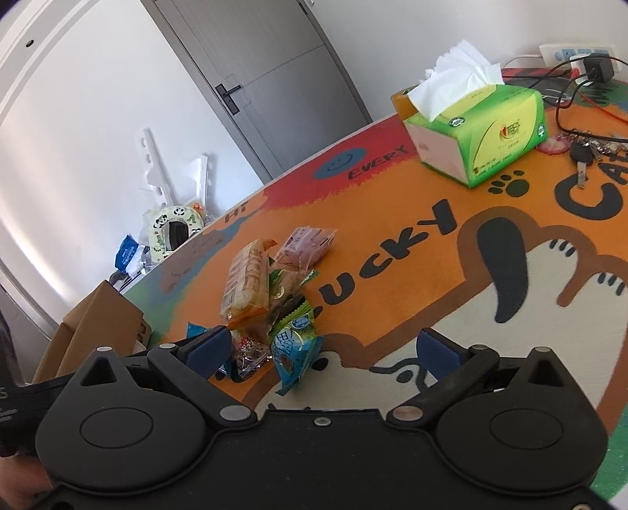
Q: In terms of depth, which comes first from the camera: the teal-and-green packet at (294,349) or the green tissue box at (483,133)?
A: the teal-and-green packet
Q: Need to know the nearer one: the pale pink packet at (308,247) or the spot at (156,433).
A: the spot at (156,433)
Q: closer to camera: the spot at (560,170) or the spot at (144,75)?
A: the spot at (560,170)
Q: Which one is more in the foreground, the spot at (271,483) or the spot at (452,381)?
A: the spot at (271,483)
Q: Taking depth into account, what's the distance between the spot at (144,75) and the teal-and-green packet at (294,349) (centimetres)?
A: 202.1 cm
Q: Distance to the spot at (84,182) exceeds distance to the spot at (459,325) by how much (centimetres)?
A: 137.9 cm
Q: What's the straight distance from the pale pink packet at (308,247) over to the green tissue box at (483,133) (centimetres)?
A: 18.6 cm
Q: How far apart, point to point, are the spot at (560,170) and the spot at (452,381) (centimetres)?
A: 24.7 cm
